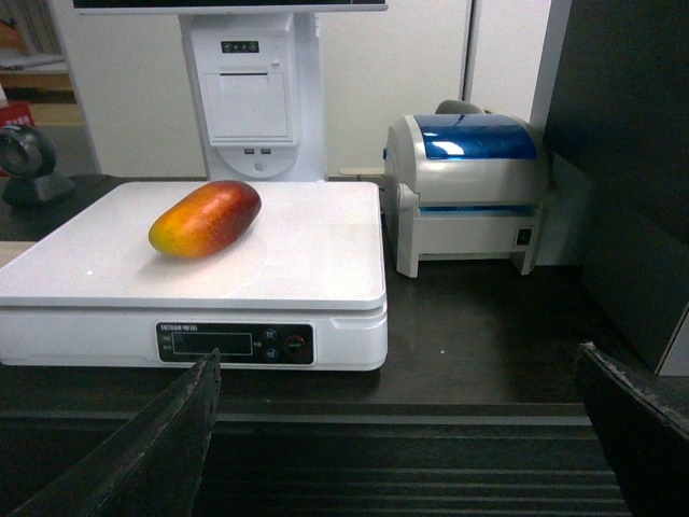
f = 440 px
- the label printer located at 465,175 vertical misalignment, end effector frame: 3.2 inches down.
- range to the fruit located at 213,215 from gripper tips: 12.8 inches.
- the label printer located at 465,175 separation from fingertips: 16.4 inches.
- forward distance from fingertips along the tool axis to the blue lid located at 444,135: 17.0 inches.
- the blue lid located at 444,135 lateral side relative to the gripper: Right.
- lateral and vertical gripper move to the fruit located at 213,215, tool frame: 5.4 inches left, then 3.3 inches down.
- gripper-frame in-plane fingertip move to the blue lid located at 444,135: 3.5 inches right, then 1.9 inches down.
